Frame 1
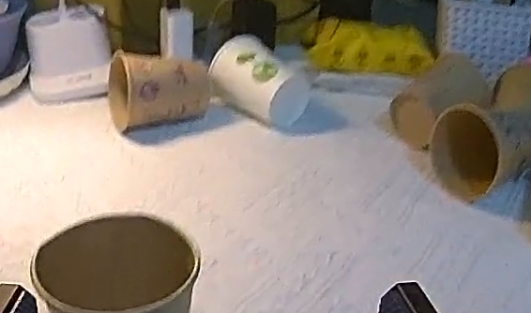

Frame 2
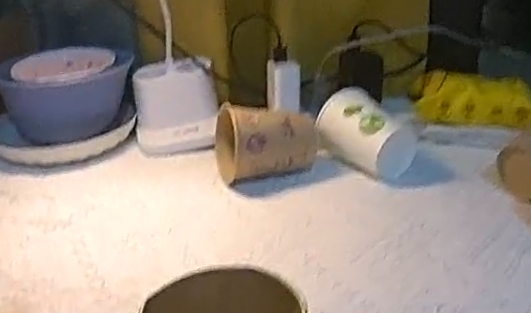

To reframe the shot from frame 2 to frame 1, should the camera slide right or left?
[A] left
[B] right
[B] right
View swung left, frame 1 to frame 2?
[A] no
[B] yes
[B] yes
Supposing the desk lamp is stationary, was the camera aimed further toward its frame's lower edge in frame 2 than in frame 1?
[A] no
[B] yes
[A] no
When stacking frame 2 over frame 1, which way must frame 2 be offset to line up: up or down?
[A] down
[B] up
[B] up
